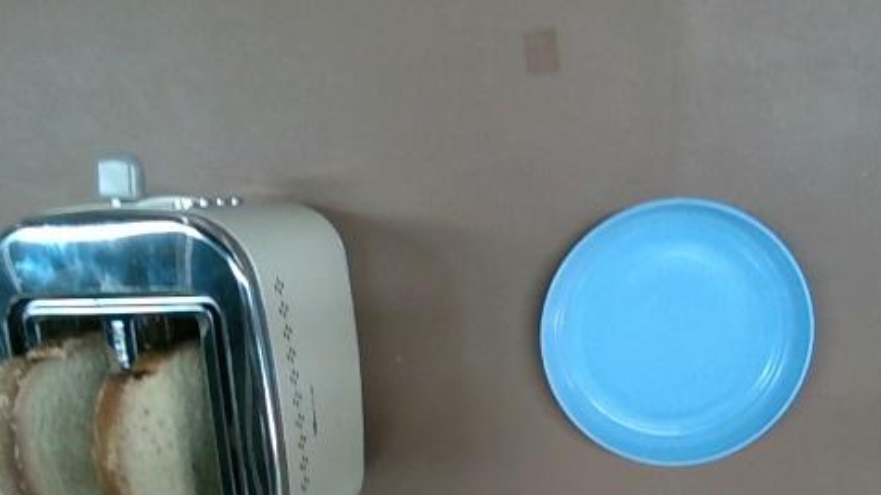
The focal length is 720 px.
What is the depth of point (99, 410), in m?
0.350
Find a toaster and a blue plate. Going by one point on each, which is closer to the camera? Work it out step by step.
Toaster: pixel (147, 273), depth ≈ 36.7 cm
Blue plate: pixel (679, 310), depth ≈ 53.8 cm
Depths: 36.7 < 53.8
Closer to the camera: toaster
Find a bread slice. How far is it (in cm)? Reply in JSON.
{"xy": [153, 423], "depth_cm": 37.0}
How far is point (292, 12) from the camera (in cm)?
50.9
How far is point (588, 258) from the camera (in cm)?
52.5
